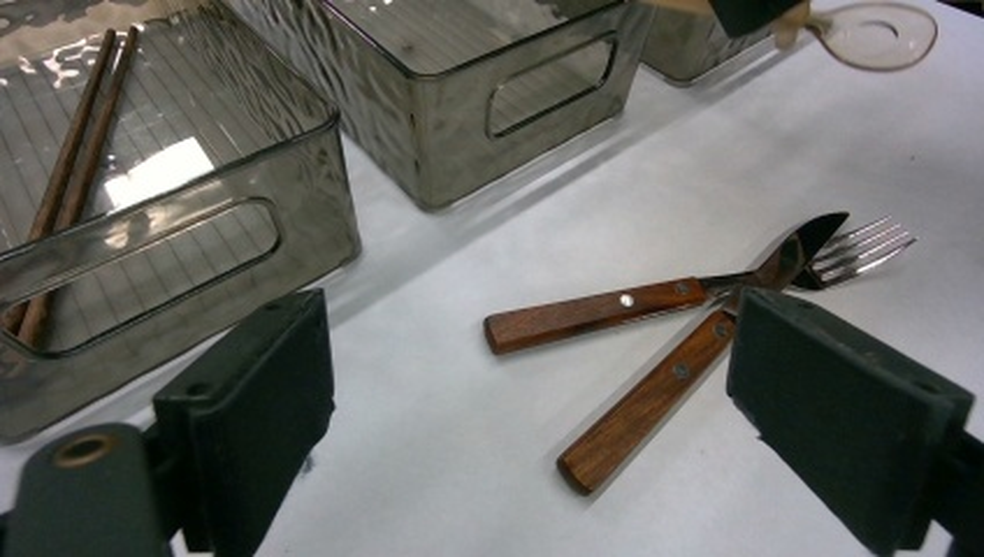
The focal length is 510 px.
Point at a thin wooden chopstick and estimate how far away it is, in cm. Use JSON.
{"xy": [80, 193], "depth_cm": 23.8}
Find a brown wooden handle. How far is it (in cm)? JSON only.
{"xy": [602, 446], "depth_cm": 18.0}
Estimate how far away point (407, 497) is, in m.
0.175
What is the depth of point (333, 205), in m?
0.198
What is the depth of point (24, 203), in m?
0.240
